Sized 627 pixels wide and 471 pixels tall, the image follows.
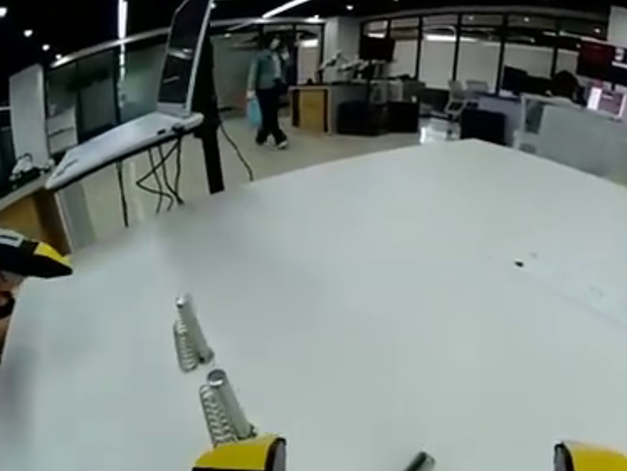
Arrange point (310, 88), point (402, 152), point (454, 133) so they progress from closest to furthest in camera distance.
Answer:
point (402, 152) < point (454, 133) < point (310, 88)

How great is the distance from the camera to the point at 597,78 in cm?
213.8

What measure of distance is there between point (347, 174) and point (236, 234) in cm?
28.7

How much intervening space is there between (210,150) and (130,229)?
10.32 inches

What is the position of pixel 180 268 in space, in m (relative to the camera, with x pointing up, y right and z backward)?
(-0.034, -0.164, -0.413)

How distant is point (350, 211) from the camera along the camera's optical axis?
0.511 m

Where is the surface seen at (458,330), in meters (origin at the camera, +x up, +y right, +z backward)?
(-0.078, 0.118, -0.269)

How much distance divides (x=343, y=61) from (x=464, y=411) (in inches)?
232.06

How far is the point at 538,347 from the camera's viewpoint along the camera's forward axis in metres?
0.235

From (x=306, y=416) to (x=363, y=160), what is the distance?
63.3cm

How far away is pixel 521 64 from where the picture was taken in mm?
4653

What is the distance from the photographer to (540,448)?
0.157m

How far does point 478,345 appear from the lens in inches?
9.79

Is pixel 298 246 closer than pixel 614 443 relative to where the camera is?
No

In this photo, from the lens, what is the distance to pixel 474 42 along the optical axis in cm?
501.1

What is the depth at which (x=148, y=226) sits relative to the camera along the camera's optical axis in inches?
21.72

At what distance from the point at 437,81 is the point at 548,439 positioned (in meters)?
6.447

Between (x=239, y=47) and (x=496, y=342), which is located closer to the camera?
(x=496, y=342)

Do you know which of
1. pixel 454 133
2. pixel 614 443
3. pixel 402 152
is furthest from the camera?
pixel 454 133

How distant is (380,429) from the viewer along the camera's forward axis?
0.642 feet

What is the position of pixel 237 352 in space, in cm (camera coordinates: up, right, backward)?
(-9.1, -6.5, -27.5)

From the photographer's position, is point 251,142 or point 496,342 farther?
point 251,142

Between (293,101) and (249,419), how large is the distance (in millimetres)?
5951
